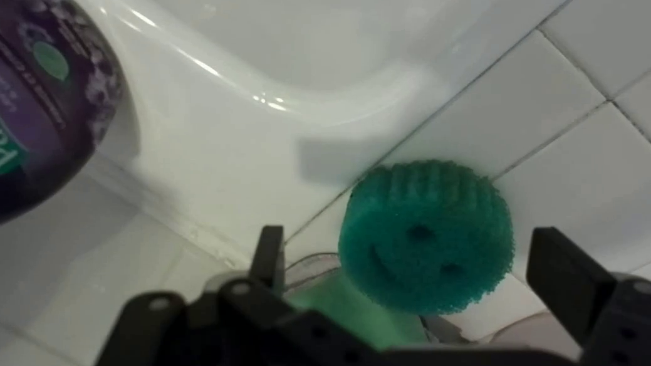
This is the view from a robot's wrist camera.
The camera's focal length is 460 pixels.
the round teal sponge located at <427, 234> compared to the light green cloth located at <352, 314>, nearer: The round teal sponge
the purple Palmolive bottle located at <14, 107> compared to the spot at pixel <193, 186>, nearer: The purple Palmolive bottle located at <14, 107>
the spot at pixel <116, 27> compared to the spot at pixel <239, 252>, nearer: The spot at pixel <116, 27>
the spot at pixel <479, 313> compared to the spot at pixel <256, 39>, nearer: The spot at pixel <256, 39>
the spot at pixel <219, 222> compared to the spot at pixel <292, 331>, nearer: The spot at pixel <292, 331>
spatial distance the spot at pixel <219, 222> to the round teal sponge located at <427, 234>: 151 mm
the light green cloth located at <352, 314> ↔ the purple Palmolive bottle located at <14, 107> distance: 232 mm
